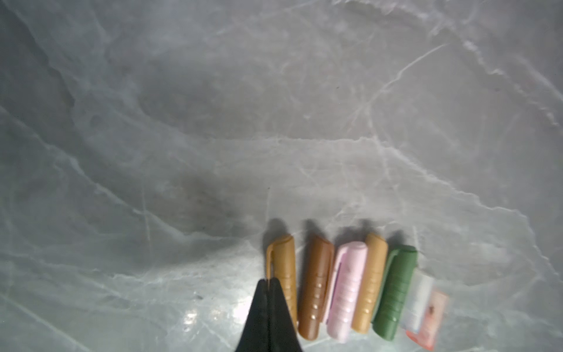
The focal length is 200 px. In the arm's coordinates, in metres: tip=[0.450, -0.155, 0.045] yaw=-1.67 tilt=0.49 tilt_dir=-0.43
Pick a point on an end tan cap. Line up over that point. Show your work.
End tan cap: at (284, 267)
Where the gripper would land: (260, 265)
Offset right in the picture ≈ 0.012 m
Offset up in the picture ≈ 0.002 m
Picture right, in the arm's axes = (cos(yaw), sin(yaw)) = (cos(-1.67), sin(-1.67)) = (-0.099, -0.995)
Picture up, in the arm's axes = (-sin(yaw), cos(yaw)) = (0.995, -0.099)
Move = offset right * picture right + offset up * picture up = 0.012 * (-0.099, -0.995) + 0.002 * (0.995, -0.099) = (0.001, -0.012) m
Goal = tip + move = (0.450, -0.155) + (0.001, -0.012) = (0.451, -0.167) m
Distance to move = sqrt(0.001^2 + (-0.012)^2) = 0.012 m
Lined up already (within 0.02 m)? 0.012 < 0.02, so yes
